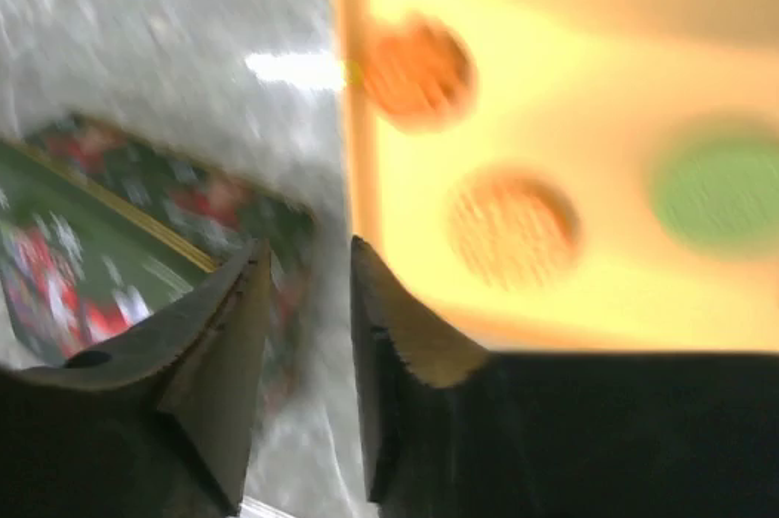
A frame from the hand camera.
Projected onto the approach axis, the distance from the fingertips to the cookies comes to 59 mm.
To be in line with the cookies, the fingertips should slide 81 mm right.
